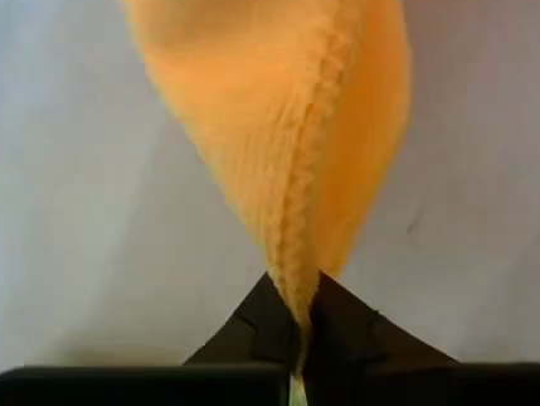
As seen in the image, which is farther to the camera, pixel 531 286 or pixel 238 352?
pixel 531 286

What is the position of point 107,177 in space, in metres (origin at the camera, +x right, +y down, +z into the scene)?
(-0.074, -0.012, 0.181)

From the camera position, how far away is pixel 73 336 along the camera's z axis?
19.7 centimetres

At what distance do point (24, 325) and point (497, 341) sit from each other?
0.219m

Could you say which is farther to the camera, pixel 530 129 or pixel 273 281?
pixel 530 129

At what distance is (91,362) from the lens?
195mm

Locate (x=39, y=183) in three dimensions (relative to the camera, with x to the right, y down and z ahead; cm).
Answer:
(-11.4, -1.0, 19.4)

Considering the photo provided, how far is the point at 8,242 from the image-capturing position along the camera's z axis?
0.205 metres

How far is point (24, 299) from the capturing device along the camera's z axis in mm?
206

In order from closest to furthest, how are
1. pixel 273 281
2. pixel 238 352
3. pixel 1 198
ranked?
pixel 238 352 → pixel 273 281 → pixel 1 198

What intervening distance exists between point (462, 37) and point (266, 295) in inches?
4.21

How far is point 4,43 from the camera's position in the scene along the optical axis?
193mm

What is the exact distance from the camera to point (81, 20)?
0.178 meters

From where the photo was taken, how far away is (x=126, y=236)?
181mm

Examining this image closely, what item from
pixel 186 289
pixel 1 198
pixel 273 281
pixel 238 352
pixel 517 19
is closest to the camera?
pixel 238 352

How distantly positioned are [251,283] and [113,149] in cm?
8.5

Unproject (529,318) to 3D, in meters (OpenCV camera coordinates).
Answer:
(0.084, 0.037, 0.135)

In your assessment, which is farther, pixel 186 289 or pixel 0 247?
pixel 0 247

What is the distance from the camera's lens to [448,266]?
14.1cm

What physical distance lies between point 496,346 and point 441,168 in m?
0.062

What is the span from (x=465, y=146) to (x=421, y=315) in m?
0.060

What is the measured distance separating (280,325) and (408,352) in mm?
21

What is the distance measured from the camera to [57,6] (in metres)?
0.181
